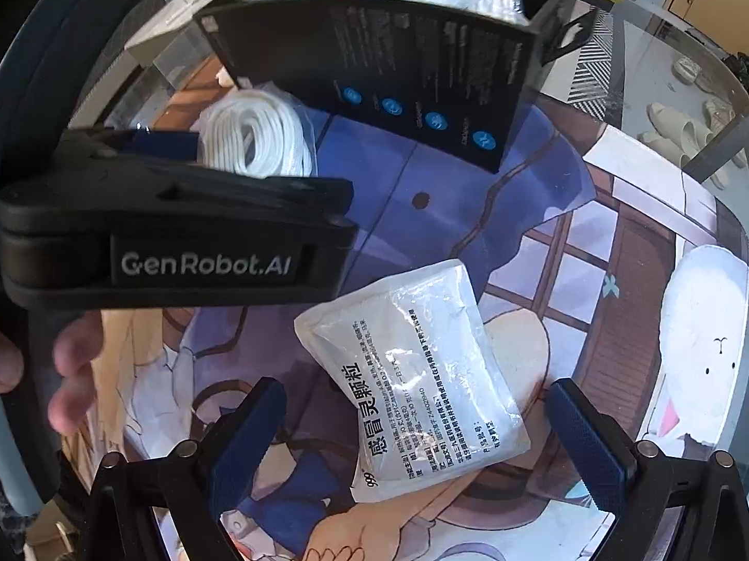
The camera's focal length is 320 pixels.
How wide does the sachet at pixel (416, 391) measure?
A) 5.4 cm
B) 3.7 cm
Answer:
A
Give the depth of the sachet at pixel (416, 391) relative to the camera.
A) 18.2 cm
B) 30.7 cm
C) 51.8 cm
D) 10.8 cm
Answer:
D
